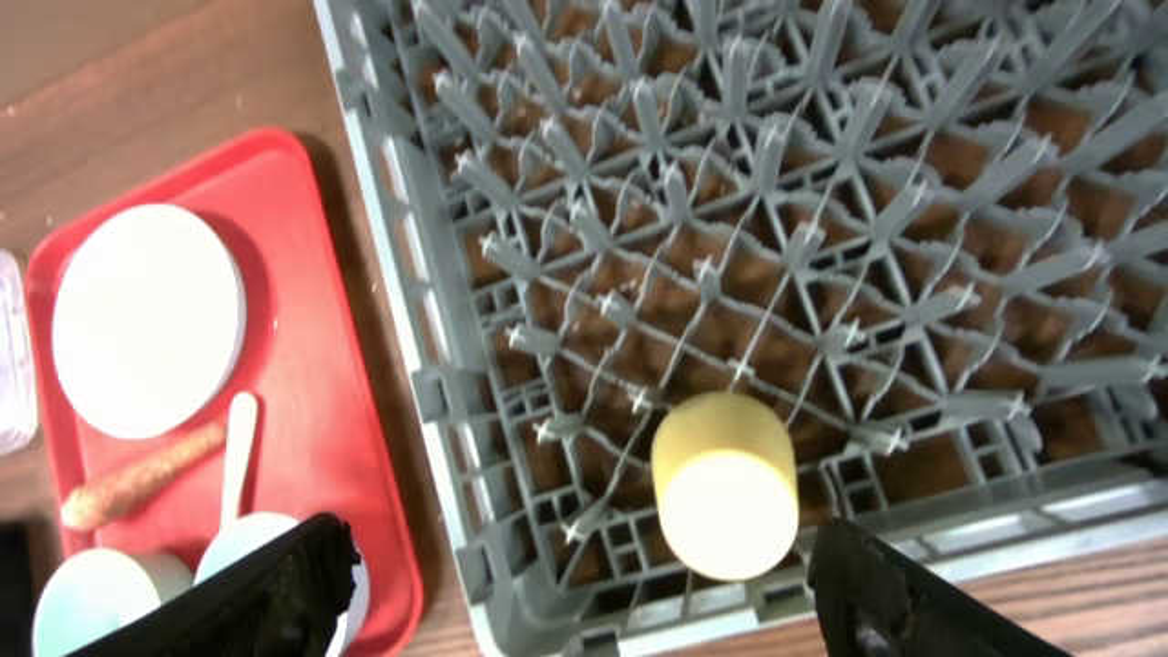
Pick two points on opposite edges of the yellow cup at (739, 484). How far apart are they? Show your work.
True size ≈ 5.9 cm
Endpoints: (653, 494), (796, 479)
Size in pixels = √((796 - 653)² + (494 - 479)²) = 144 px
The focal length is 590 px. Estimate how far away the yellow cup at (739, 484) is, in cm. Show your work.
Depth = focal length × true size / size in pixels = 590 × 5.9 / 144 = 24.2 cm
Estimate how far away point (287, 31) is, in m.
0.488
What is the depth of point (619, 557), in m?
0.363
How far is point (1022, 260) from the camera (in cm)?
32.6
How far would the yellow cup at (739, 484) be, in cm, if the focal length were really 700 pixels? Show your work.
Depth = focal length × true size / size in pixels = 700 × 5.9 / 144 = 28.7 cm
